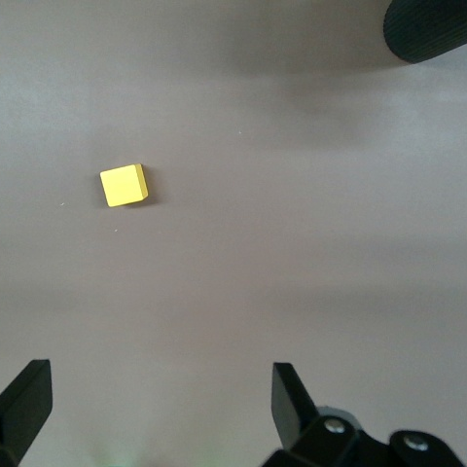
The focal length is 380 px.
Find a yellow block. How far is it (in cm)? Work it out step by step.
Location: (124, 184)
Endpoints: (104, 190), (144, 180)
Apparent size = sqrt((144 - 104)^2 + (190 - 180)^2) = 41 px
Real size: about 5.6 cm
Depth = focal length * real size / apparent size = 380 * 5.6 / 41 = 51.9 cm
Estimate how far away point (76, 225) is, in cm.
57.7
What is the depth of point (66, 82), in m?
0.53
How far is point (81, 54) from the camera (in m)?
0.53
